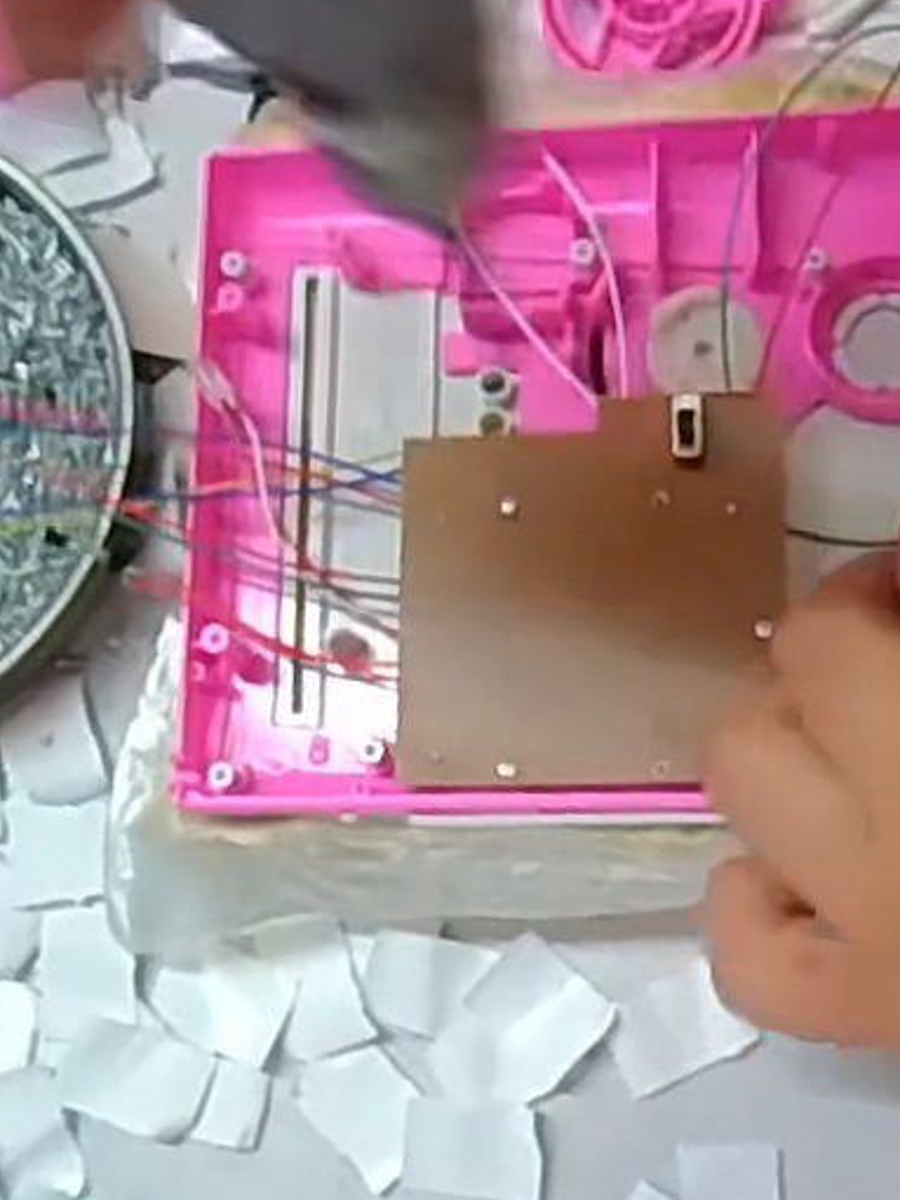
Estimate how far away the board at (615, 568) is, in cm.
26.7
